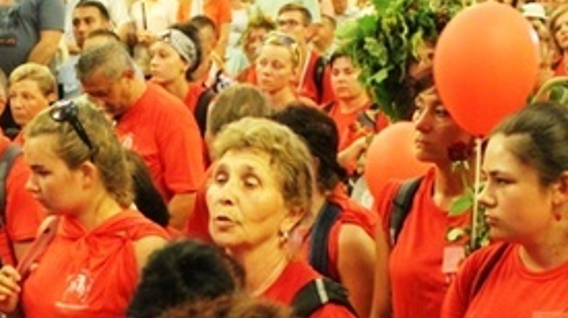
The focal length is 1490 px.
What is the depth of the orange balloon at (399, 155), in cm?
534.8
